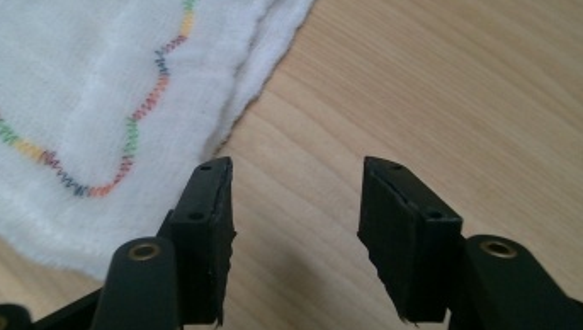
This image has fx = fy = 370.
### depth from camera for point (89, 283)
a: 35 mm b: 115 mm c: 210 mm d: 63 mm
b: 115 mm

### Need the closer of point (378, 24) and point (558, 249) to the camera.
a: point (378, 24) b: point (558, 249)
b: point (558, 249)

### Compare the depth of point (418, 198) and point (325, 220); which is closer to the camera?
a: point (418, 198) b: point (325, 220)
a: point (418, 198)

